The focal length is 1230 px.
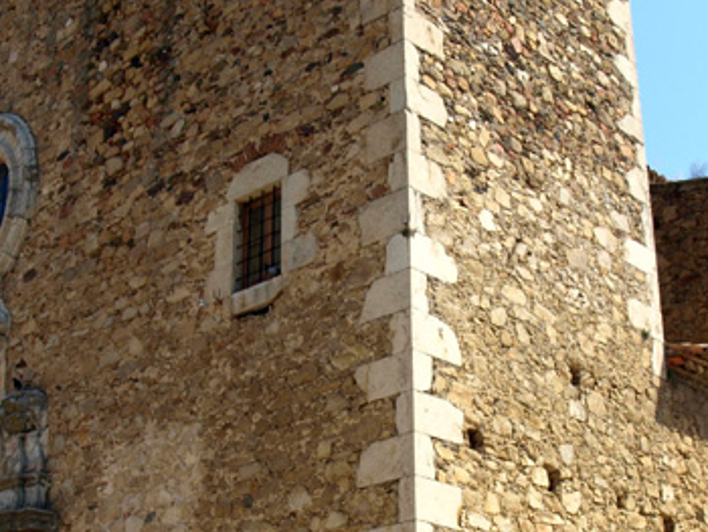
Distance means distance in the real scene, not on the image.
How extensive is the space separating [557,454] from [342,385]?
5.11ft

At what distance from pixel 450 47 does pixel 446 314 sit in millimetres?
1987

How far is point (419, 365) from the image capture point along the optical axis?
23.3 ft

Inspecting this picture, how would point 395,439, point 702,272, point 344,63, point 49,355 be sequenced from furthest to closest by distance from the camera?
point 702,272, point 49,355, point 344,63, point 395,439

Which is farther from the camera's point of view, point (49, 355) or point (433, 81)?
point (49, 355)

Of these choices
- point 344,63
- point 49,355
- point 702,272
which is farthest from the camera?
point 702,272

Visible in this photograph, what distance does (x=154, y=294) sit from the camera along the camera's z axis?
9055mm

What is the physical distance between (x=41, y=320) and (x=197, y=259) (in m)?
2.02

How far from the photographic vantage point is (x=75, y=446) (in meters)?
9.27

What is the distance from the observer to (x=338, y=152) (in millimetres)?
8085

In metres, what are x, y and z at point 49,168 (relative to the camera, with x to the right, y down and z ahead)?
(-2.63, -0.83, 10.63)

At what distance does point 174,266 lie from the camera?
898 centimetres

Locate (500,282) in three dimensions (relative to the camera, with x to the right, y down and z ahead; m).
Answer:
(0.96, 0.11, 8.02)

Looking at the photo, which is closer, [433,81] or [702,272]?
[433,81]

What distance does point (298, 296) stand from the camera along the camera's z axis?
312 inches

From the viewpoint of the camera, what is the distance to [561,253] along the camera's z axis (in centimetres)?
870

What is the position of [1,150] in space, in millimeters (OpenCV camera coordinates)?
(-3242, -1052, 11325)

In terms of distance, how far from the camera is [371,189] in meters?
7.76

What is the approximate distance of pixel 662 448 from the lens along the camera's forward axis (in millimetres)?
8999

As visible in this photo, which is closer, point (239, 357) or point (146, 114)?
point (239, 357)

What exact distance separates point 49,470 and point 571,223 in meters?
4.39

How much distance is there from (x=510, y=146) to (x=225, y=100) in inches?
83.7

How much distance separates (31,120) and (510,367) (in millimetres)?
5483
